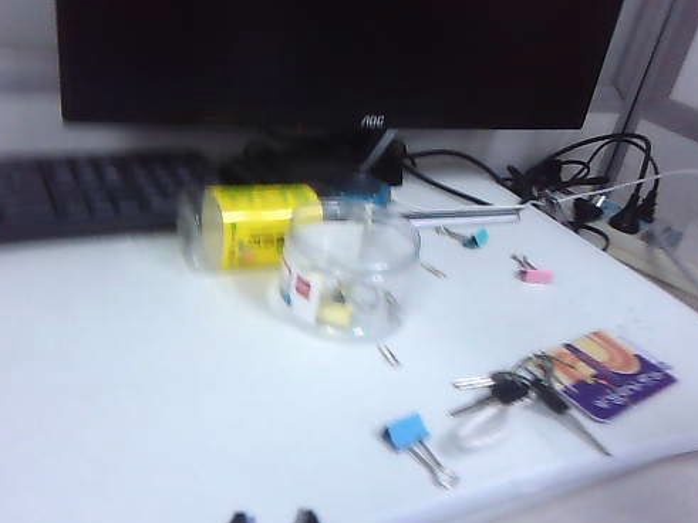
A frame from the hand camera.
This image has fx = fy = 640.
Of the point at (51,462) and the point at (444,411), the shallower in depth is the point at (51,462).
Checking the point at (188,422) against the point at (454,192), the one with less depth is the point at (188,422).
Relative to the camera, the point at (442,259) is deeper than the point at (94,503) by 285 millimeters.
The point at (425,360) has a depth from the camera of 456 millimeters.
